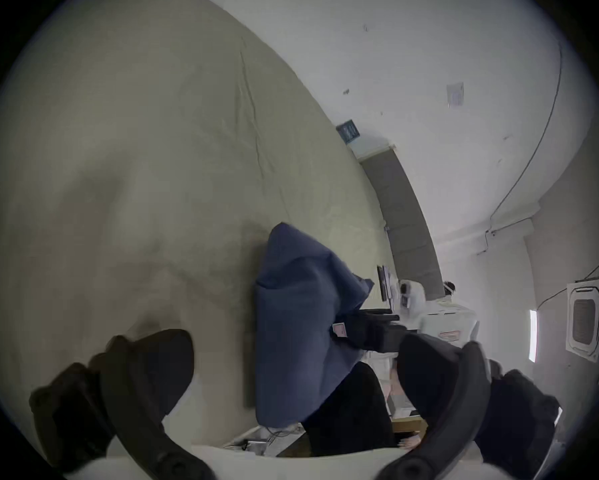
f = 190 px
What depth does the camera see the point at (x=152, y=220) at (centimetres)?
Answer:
9.9
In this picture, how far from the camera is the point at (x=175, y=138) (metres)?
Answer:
0.122
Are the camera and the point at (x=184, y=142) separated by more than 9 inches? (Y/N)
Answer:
N.
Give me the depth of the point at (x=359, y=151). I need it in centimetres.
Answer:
139.1
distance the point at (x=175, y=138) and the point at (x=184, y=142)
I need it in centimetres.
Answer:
0.9
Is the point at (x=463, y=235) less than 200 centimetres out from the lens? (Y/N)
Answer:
N.
